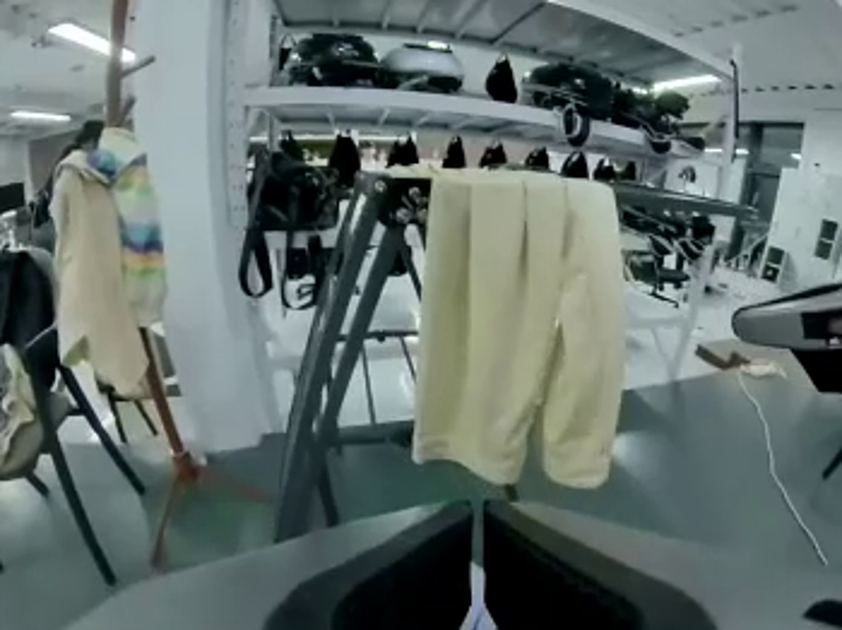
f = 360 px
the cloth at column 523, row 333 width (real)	9.9 in.
